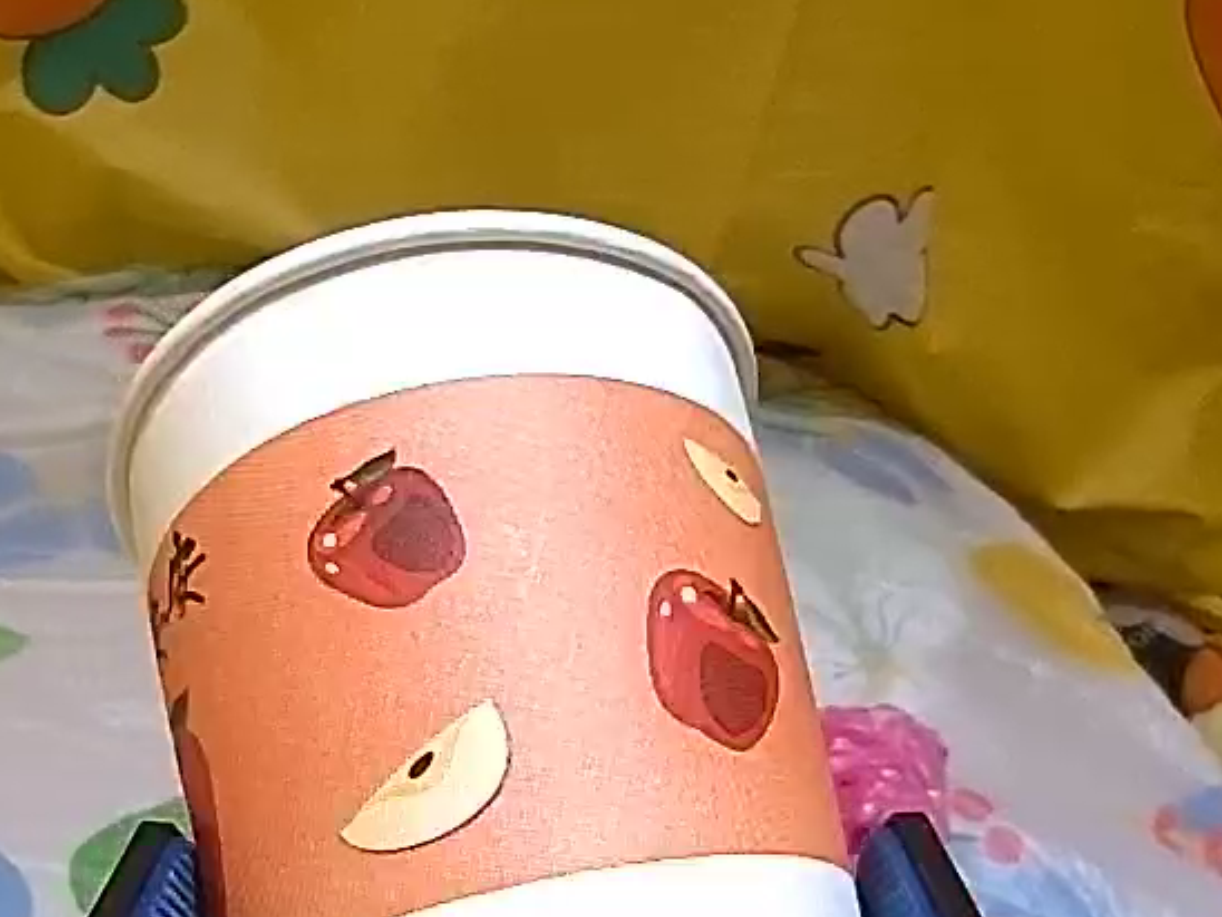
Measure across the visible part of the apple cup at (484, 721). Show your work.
Real size: about 5.3 cm
Opposite edges: (185, 790), (798, 650)
Size in pixels = sqrt((798 - 185)^2 + (790 - 650)^2) = 629 px
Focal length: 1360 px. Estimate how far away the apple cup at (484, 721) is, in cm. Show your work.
Depth = focal length * real size / size in pixels = 1360 * 5.3 / 629 = 11.5 cm
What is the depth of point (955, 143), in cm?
48.1
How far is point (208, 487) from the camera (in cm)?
11.5
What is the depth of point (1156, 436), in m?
0.607
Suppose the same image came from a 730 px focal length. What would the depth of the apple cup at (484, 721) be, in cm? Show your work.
Depth = focal length * real size / size in pixels = 730 * 5.3 / 629 = 6.2 cm
